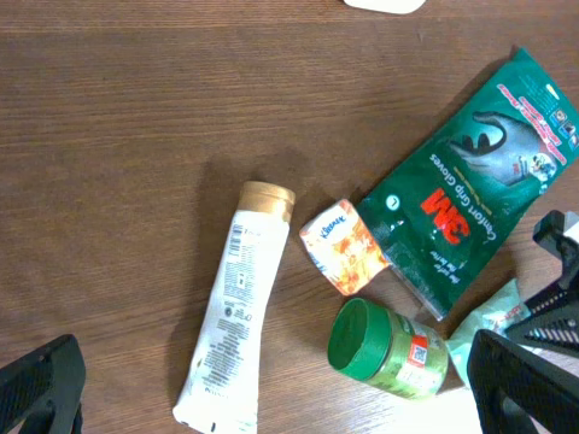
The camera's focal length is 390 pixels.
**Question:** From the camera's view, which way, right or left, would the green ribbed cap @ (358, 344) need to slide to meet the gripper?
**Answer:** left

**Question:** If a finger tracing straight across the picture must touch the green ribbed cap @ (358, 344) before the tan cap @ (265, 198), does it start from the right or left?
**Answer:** right

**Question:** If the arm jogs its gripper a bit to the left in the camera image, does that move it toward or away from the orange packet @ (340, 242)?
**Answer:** away from

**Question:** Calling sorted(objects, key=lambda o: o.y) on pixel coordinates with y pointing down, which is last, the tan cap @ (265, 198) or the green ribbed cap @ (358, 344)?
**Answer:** the green ribbed cap

